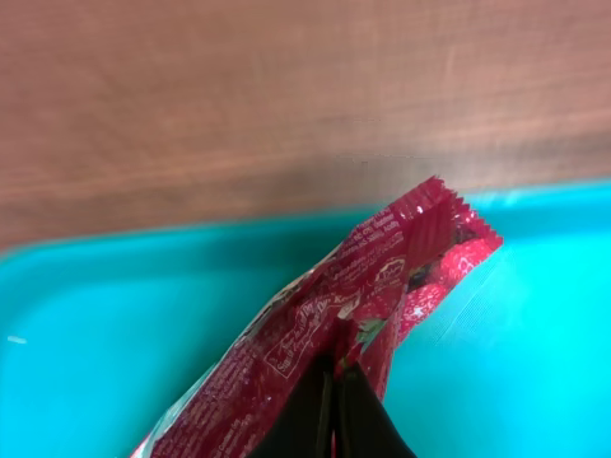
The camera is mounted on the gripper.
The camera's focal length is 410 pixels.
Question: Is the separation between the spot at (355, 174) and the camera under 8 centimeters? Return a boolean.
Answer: false

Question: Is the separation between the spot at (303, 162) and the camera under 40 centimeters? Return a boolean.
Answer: true

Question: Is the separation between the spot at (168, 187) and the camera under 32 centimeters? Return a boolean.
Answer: true

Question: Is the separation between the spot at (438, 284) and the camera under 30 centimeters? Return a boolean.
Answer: true

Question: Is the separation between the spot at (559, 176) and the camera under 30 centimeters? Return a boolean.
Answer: true

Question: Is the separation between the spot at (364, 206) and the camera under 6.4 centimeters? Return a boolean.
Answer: false

